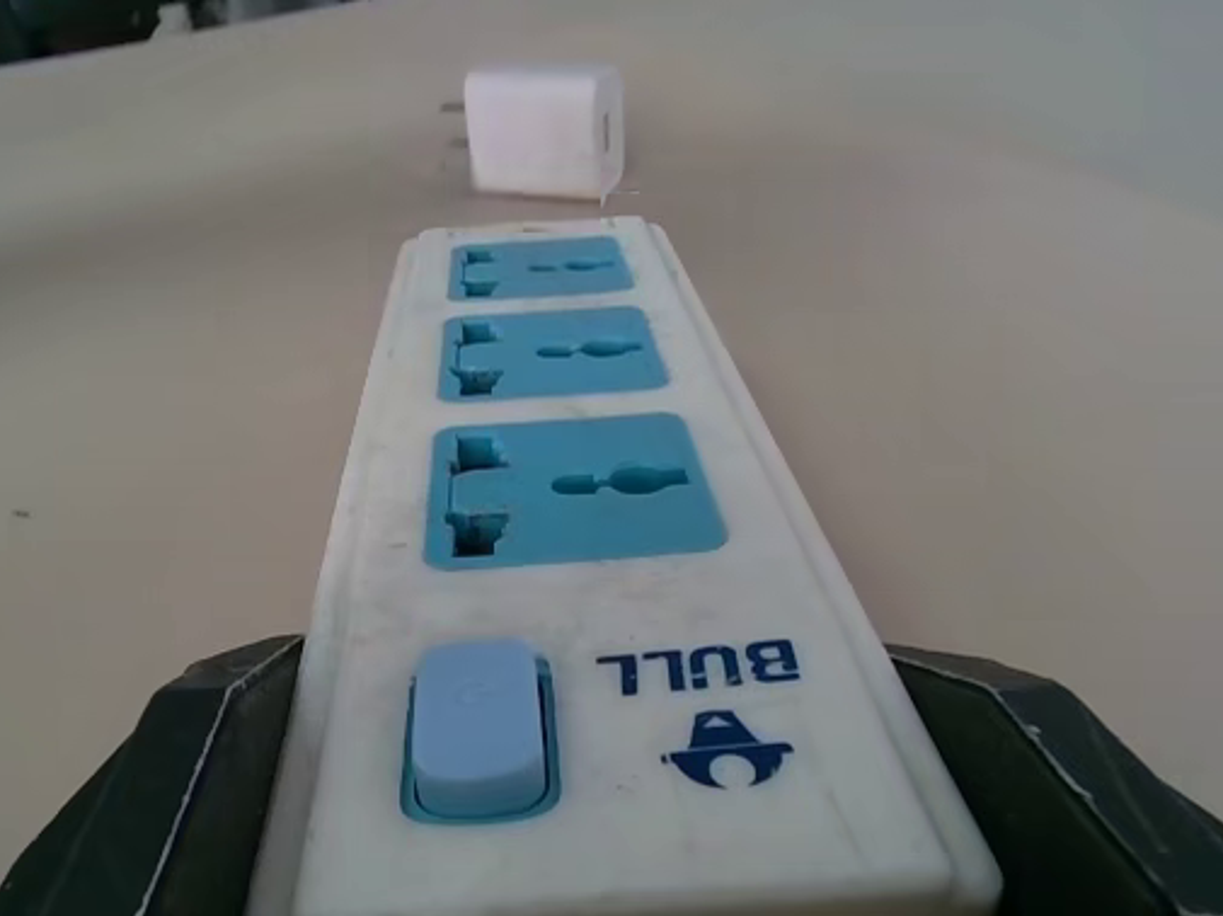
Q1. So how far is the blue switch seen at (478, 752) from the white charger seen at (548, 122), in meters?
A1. Roughly 0.247 meters.

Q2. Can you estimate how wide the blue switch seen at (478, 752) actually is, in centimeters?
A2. About 1.1 centimeters.

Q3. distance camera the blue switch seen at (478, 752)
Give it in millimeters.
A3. That's 72 millimeters.

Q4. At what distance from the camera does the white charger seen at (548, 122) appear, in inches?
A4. The depth is 10.7 inches.

